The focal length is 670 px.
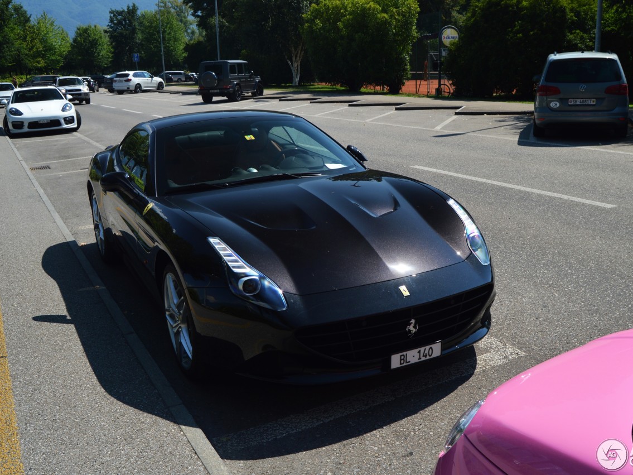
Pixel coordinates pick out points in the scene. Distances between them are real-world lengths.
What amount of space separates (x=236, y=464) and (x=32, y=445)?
1.06 metres

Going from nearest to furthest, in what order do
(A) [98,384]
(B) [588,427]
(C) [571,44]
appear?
(B) [588,427], (A) [98,384], (C) [571,44]

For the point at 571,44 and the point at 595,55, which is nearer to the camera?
the point at 595,55

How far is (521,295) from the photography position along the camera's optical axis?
4989 millimetres

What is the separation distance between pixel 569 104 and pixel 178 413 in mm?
11943

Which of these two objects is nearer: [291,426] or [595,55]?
[291,426]

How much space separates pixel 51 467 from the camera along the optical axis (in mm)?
3112

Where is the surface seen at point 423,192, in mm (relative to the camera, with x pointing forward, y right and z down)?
(4409, 701, -296)

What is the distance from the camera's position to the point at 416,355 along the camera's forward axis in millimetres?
3393

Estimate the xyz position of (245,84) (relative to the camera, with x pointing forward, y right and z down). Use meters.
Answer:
(36.12, -3.82, -8.18)

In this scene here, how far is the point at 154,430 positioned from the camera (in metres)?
3.39

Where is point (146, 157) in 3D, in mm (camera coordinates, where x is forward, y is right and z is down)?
(4884, -1225, -576)

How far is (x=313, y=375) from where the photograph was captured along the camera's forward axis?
3.32 m

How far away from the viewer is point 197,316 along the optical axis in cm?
353

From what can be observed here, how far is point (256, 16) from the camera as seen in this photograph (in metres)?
46.8

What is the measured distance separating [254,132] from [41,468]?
282 centimetres

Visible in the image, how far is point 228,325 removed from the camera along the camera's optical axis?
339cm

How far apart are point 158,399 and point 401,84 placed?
110 ft

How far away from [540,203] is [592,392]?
634 centimetres

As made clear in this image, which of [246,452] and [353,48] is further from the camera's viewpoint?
[353,48]

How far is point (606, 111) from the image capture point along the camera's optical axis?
519 inches

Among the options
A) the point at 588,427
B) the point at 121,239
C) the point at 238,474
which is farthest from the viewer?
the point at 121,239

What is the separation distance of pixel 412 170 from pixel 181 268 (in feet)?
24.2
